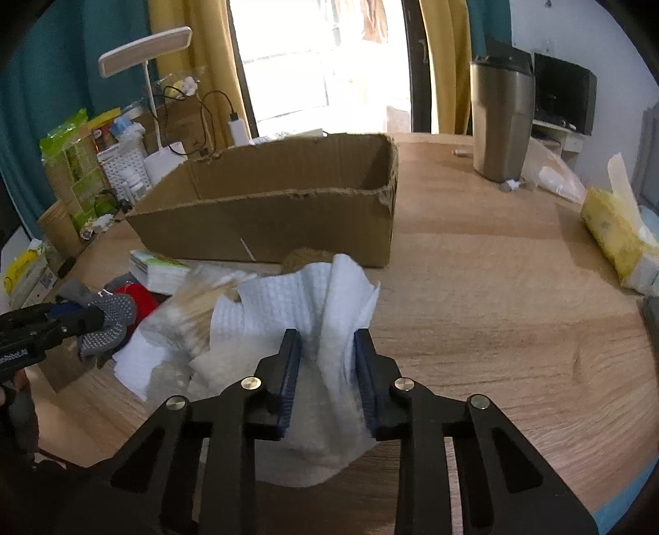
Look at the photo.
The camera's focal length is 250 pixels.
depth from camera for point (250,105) 701 mm.
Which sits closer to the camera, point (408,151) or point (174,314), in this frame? Point (174,314).
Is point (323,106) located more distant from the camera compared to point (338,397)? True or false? True.
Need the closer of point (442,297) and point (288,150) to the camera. Point (442,297).
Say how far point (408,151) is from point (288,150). 214 mm.
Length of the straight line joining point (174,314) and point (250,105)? 830 mm.
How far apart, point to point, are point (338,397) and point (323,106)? 1925 mm.
